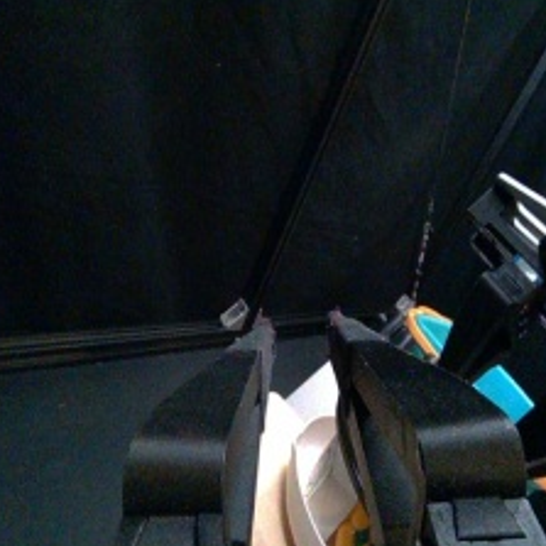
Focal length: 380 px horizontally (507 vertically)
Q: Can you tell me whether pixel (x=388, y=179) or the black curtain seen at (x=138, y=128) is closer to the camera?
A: The black curtain seen at (x=138, y=128)
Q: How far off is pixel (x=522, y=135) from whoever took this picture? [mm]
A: 998 millimetres
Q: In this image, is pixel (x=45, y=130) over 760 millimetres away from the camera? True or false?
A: False
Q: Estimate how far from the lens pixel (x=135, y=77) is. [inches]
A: 13.4 inches
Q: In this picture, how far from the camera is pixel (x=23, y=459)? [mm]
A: 322 millimetres
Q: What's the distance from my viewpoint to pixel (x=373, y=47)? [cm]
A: 50.0 centimetres
